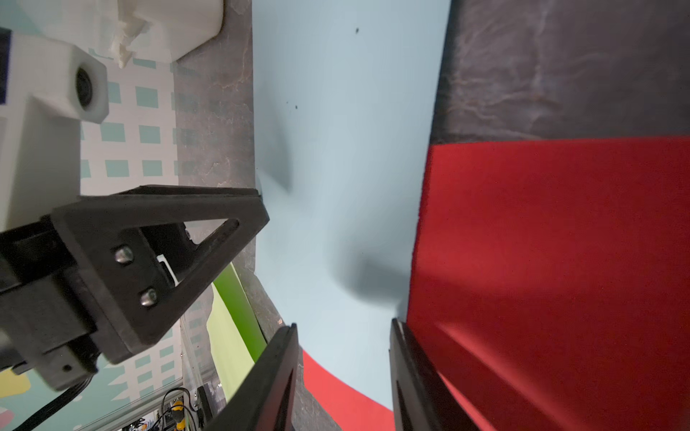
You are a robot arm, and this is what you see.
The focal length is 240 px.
How much do the fingers need to go left or right to get in line with the red paper at [541, 242], in inches? Just about 2.1 inches to the right.
Does the direction the gripper faces take it within 1 inch of the blue paper at [336, 149]? No
Give the up/down error between the gripper's forward axis and the red paper at [541, 242], measured in the wrist camera view. Report lengths in inches. Target offset 2.0 inches up.
How much more forward travel do the fingers need to be level with the blue paper at [336, 149], in inches? Around 2.1 inches to go.
